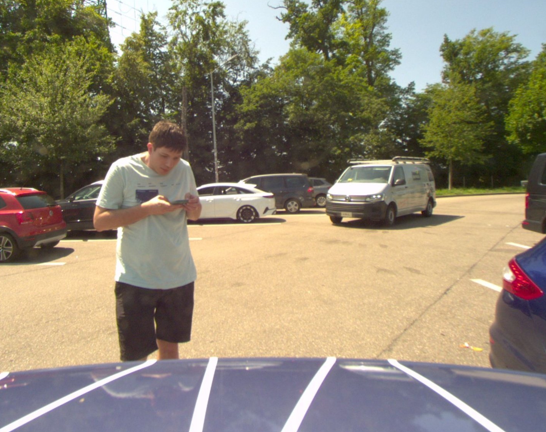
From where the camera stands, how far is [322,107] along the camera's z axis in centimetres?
2762

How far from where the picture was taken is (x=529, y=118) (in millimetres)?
27867

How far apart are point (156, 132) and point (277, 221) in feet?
44.7

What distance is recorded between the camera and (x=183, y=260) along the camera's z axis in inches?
75.2

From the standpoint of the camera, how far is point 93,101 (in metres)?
15.8

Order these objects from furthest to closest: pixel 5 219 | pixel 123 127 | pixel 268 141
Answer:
pixel 268 141 → pixel 123 127 → pixel 5 219

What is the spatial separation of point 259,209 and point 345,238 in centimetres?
333

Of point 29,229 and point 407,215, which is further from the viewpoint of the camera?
point 407,215

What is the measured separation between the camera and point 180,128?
26805 millimetres

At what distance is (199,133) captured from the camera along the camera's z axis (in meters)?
27.3

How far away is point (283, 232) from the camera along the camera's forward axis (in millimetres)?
10723

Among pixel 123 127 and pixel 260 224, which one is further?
pixel 123 127

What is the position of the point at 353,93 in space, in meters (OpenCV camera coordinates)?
(7.02, -11.11, 32.37)

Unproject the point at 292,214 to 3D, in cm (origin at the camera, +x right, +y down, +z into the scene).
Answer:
(67, -9, 1500)

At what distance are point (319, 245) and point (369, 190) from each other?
10.2 feet

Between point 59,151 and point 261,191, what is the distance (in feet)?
33.0

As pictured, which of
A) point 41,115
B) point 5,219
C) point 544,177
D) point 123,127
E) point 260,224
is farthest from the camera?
point 123,127

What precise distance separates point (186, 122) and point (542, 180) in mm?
21030

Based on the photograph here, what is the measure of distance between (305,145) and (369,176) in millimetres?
15938

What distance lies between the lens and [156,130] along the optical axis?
22481 mm

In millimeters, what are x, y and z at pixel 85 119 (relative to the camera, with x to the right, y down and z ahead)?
(-8779, -4463, 14744)

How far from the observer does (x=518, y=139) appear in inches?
1154

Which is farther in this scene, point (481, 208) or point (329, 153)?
point (329, 153)
